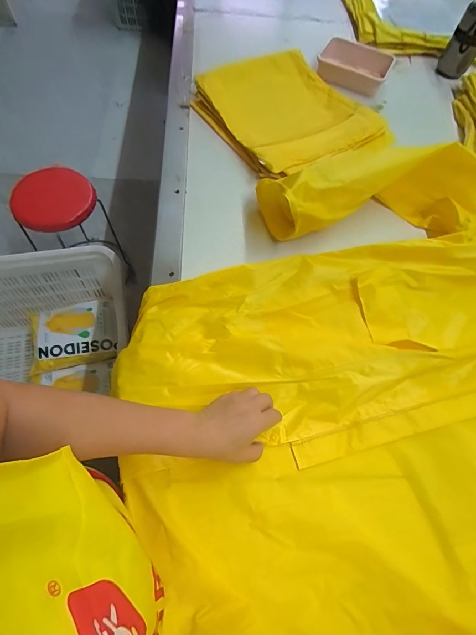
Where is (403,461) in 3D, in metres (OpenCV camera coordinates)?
(0.228, 0.199, 0.451)

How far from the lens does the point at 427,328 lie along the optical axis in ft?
1.793

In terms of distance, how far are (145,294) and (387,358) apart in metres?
0.391

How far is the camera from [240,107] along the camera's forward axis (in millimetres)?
758

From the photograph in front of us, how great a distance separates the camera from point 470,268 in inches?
21.73

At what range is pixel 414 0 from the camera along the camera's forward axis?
1.202 m

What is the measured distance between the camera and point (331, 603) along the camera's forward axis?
37.3cm

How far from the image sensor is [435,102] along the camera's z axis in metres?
0.888

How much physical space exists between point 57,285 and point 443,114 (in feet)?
4.078

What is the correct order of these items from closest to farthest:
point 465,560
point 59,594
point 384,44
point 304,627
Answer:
point 59,594
point 304,627
point 465,560
point 384,44

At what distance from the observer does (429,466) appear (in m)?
0.447

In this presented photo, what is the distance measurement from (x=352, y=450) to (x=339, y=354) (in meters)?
0.136

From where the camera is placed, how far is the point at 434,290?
560 mm

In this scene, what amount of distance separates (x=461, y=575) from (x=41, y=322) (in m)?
1.278

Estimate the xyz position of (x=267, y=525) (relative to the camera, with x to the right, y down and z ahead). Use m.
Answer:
(0.037, 0.262, 0.405)

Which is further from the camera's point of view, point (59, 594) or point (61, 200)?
point (61, 200)

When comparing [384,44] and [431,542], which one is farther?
[384,44]

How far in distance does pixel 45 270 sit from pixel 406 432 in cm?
111.0

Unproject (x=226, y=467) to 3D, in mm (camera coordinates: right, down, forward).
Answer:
(-15, 201, 434)

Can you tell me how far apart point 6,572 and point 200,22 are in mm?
1284

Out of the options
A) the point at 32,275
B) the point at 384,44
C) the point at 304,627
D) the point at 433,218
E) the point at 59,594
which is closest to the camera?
the point at 59,594

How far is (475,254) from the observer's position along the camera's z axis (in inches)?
21.69

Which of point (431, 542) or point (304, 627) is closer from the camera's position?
point (304, 627)
